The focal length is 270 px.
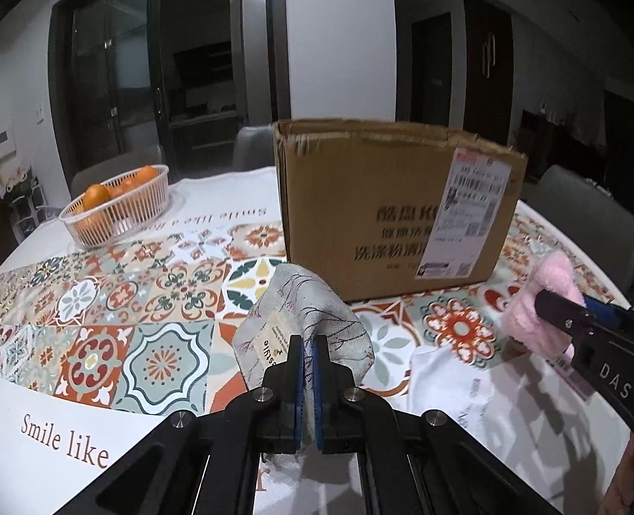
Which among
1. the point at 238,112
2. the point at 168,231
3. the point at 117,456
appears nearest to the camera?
the point at 117,456

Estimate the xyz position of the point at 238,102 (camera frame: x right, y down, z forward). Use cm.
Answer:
(-47.4, -97.6, 140.3)

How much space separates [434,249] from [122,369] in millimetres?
307

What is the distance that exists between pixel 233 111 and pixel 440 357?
3407mm

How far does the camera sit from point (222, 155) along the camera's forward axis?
3.01m

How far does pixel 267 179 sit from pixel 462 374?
1.700 feet

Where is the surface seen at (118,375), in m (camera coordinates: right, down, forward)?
(-0.179, 0.103, 0.171)

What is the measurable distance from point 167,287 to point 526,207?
28.28 inches

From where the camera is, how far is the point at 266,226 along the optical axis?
381 millimetres

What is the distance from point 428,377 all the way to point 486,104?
2.89m

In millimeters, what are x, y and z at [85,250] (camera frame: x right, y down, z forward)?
(-431, -22, 356)

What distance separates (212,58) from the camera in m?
2.49

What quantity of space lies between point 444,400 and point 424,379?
0.02 m

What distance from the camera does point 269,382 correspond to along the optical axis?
82 mm

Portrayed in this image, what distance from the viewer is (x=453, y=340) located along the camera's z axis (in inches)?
8.20

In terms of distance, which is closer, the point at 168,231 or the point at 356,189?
the point at 356,189

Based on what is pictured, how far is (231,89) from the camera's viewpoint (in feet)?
9.24

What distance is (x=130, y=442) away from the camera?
0.12 metres

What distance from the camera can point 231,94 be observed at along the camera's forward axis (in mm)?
2844

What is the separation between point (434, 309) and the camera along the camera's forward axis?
0.790ft

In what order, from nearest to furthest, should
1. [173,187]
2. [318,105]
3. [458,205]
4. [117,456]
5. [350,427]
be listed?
[350,427], [117,456], [458,205], [173,187], [318,105]

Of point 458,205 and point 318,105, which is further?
point 318,105

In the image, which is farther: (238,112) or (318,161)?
(238,112)
